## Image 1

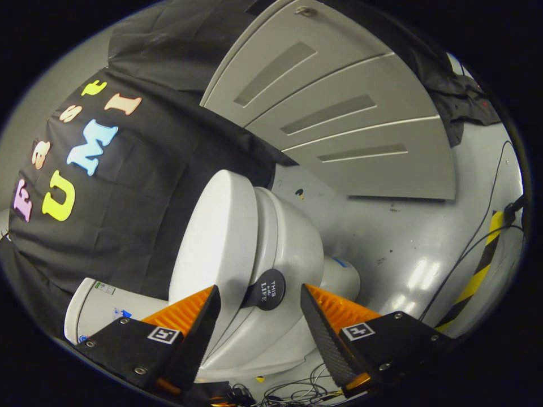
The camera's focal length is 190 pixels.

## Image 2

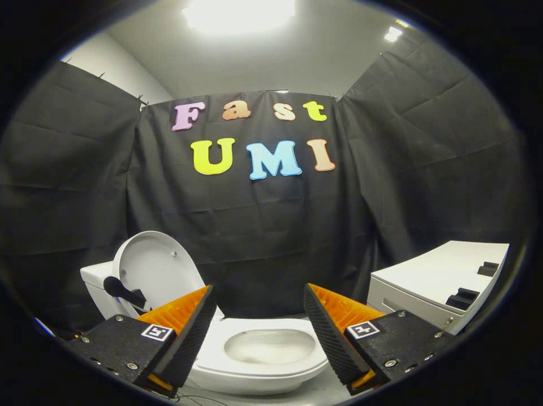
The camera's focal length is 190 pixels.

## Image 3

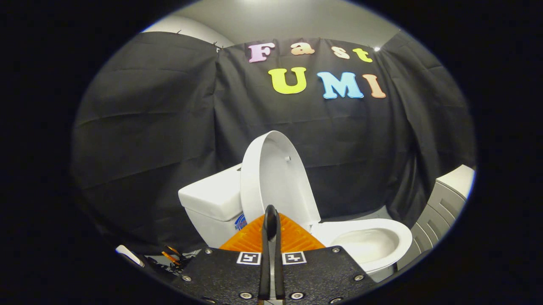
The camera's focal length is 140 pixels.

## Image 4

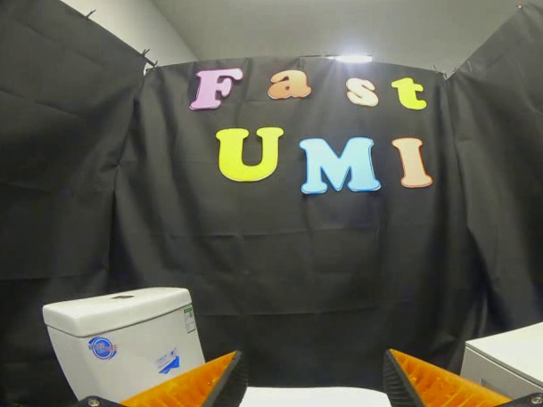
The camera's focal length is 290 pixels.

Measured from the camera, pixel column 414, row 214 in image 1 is 16.9 inches away.
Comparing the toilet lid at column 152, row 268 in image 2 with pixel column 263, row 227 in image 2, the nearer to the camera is the toilet lid at column 152, row 268 in image 2.
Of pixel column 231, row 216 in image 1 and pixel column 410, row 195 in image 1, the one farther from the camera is pixel column 410, row 195 in image 1.
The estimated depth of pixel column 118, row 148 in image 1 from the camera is 29.8 inches.
